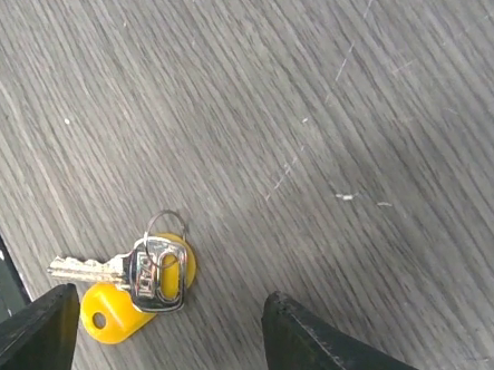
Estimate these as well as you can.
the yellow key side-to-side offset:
Left by 1.9 centimeters.
